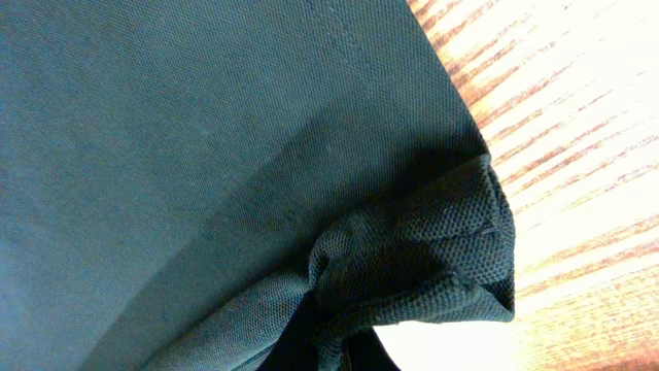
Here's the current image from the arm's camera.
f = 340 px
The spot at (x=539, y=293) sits 0.14m from the camera.
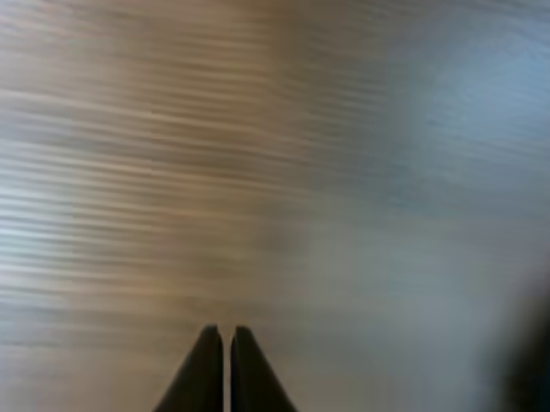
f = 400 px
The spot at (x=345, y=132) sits 0.10m from the camera.
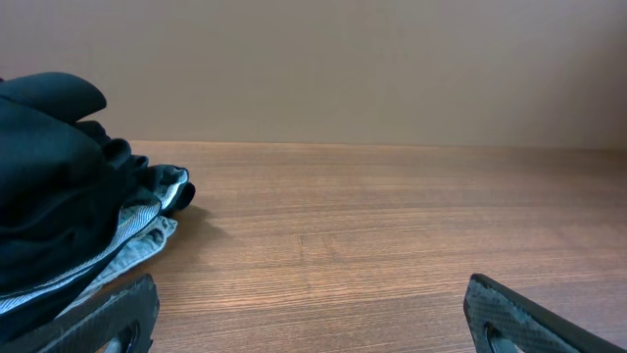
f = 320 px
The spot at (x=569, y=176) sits 0.63m from the camera.
